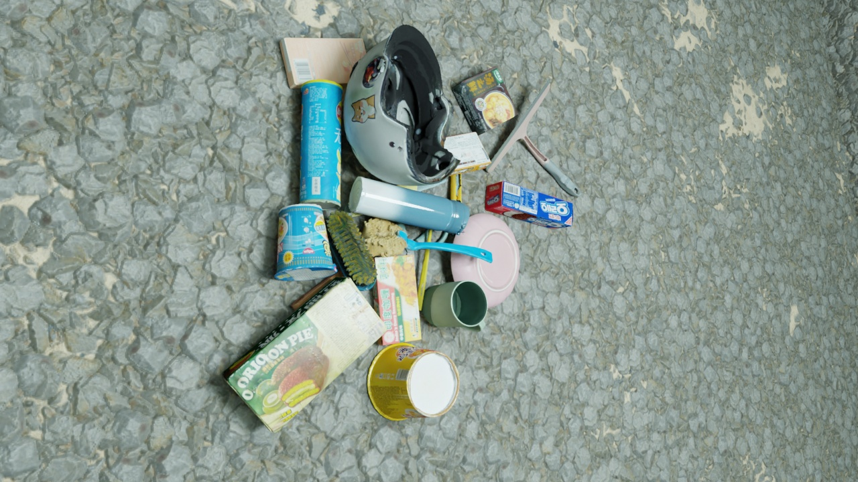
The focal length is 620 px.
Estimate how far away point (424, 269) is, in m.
1.136
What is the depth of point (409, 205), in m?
1.061
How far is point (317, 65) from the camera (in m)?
1.081
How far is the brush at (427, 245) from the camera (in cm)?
110.0
